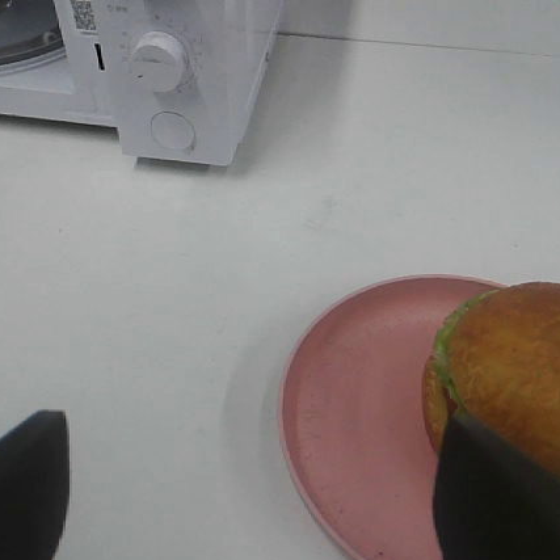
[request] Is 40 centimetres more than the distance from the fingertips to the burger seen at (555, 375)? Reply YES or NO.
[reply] YES
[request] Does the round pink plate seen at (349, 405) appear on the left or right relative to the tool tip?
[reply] Looks like right.
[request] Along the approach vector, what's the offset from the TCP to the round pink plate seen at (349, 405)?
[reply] 23.4 centimetres from the fingertips.
